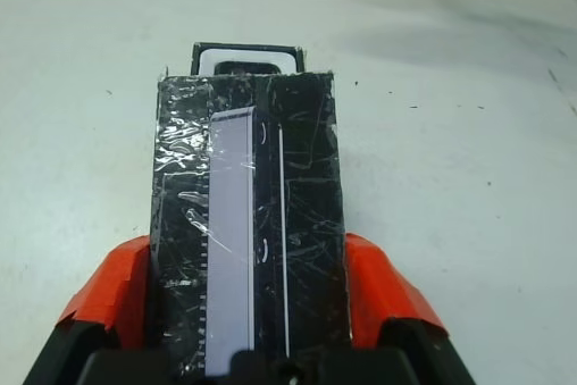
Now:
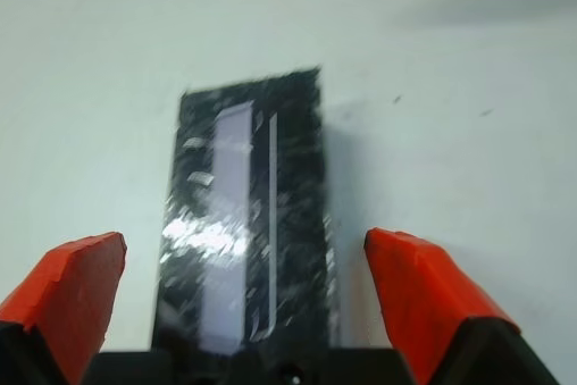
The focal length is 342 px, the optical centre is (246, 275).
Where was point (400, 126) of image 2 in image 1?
hidden
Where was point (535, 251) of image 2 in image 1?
[417, 234]
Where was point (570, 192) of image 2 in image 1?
[437, 198]
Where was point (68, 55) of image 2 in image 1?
[5, 14]
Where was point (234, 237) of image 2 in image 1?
moved
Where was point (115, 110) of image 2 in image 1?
[63, 77]
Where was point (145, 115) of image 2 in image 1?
[99, 88]
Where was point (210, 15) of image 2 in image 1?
[165, 15]
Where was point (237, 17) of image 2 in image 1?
[191, 24]
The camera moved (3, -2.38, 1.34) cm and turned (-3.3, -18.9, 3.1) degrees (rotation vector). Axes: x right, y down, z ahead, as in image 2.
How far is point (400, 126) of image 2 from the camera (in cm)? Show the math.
Match in image 1: hidden, so can't triangulate
Depth ~ 13.4 cm
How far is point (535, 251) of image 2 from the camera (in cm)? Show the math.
Match in image 1: (417, 234)
Lens distortion: small
Corrected for the turn = (417, 234) rotated by (3.3, 18.9, -3.1) degrees = (593, 184)
Disparity in y = 184 - 251 = -67 px
Pixels from centre = 184 - 275 = -91 px
Depth = (focal length * move down - pixels from centre * move ahead) / disparity = (342 * (-2.38) - (-91) * 1.34) / (-67) = (-813.96 - (-121.94)) / (-67) = -692.02 / (-67) = 10.3 cm
